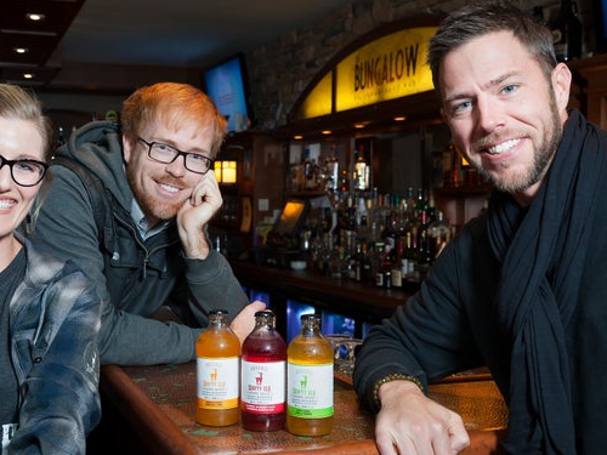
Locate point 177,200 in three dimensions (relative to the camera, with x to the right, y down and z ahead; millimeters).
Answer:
(-373, -79, 2361)

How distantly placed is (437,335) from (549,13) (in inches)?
110

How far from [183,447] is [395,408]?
1.27 ft

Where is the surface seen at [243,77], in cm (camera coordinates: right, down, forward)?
(-59, -147, 780)

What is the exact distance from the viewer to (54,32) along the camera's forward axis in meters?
6.12

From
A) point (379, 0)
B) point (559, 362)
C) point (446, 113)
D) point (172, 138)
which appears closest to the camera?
point (559, 362)

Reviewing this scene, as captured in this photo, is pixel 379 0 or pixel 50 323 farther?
pixel 379 0

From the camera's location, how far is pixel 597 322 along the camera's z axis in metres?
1.39

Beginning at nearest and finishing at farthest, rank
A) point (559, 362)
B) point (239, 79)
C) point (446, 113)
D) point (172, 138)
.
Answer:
point (559, 362) < point (446, 113) < point (172, 138) < point (239, 79)

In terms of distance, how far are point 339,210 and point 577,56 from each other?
256cm

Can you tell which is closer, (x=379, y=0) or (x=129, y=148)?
(x=129, y=148)

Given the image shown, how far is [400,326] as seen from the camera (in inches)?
73.8

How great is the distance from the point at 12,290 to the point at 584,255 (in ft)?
3.84

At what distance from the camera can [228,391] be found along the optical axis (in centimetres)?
145

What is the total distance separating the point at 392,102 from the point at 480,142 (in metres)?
3.32

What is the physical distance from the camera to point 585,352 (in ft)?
4.59

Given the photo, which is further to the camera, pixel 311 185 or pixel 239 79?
pixel 239 79

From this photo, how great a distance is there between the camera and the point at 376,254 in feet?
17.0

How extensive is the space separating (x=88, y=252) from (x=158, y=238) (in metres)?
0.36

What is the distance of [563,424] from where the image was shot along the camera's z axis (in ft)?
4.53

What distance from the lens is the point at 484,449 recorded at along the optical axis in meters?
1.48

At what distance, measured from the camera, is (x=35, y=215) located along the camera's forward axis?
195 centimetres

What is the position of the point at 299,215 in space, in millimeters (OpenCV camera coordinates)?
(-35, -96, 6394)
